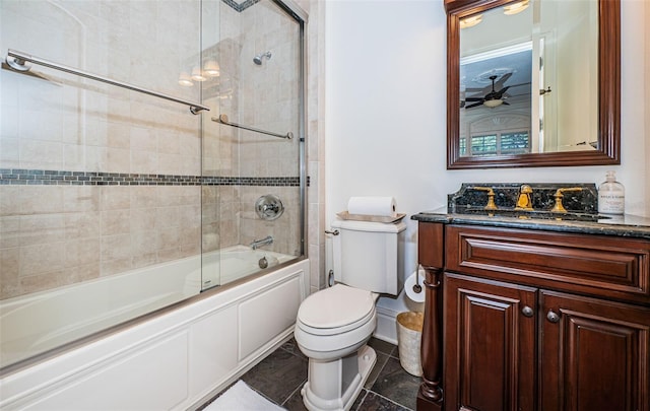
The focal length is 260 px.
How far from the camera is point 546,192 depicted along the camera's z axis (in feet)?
3.92

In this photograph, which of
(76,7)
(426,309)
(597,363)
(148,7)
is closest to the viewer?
(597,363)

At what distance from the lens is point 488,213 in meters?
1.13

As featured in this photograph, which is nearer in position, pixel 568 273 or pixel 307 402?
pixel 568 273

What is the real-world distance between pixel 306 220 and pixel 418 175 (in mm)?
853

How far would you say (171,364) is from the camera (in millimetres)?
1087

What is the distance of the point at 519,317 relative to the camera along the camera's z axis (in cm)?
88

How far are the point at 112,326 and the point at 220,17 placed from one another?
6.47 ft

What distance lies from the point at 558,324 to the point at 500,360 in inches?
9.1

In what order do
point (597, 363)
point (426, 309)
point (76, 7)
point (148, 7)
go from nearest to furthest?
1. point (597, 363)
2. point (426, 309)
3. point (76, 7)
4. point (148, 7)

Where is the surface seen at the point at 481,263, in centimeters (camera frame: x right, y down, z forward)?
(57, 21, 93)

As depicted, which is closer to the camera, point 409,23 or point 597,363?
point 597,363

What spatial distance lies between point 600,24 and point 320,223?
171cm

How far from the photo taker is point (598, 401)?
2.56 feet

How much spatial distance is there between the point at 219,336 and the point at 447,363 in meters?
1.04

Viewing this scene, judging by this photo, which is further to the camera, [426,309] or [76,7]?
[76,7]

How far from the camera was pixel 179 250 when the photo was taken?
1859 millimetres

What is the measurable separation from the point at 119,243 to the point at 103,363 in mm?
895

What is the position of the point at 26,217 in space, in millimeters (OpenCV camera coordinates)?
(-1475, 60, 1276)

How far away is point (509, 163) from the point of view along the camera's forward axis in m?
1.30

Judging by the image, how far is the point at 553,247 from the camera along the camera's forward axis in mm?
819

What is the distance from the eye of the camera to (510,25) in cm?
132

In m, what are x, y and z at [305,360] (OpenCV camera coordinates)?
(-0.12, 0.91, 1.51)
